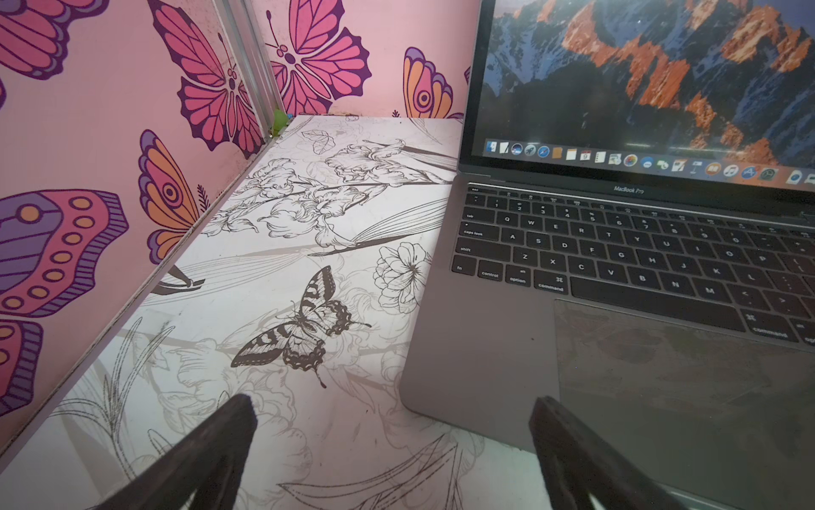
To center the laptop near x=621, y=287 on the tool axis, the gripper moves 15.4 centimetres right and 2.0 centimetres down.
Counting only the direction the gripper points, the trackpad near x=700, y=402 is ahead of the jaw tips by 3.6 centimetres.
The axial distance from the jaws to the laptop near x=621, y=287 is 9.9 centimetres.
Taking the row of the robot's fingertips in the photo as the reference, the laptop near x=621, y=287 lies above it.
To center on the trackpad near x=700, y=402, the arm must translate right.
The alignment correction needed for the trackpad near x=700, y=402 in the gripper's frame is 15.9 centimetres right and 4.5 centimetres down.
